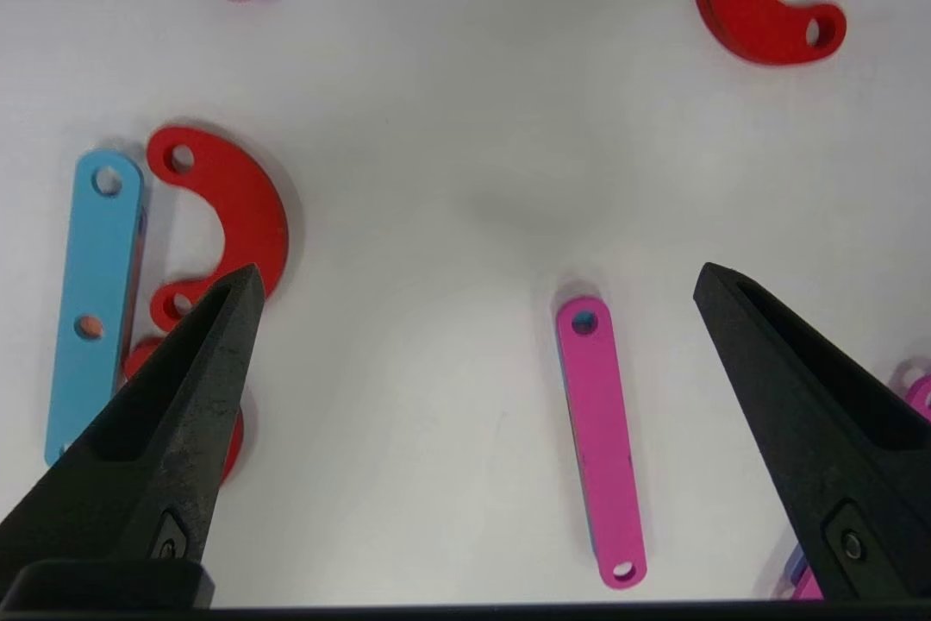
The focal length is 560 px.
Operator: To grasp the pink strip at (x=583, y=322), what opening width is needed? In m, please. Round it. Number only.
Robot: 0.02
